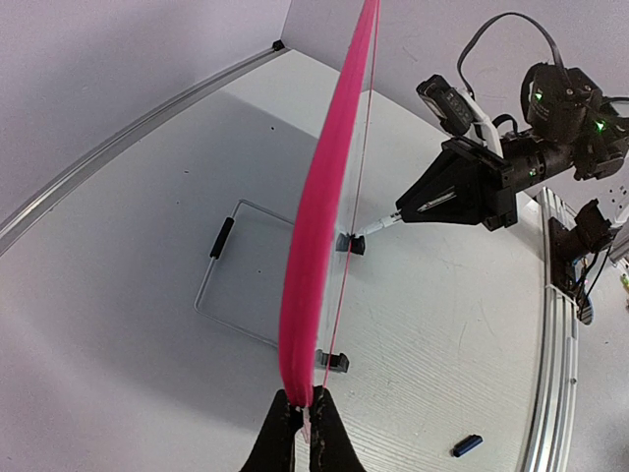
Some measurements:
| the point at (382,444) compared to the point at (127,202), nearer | The point at (382,444). |
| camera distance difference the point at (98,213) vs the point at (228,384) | 6.0 cm. |
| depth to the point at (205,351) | 31.2 cm. |
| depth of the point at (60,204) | 35.1 cm. |
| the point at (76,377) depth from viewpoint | 25.4 cm. |
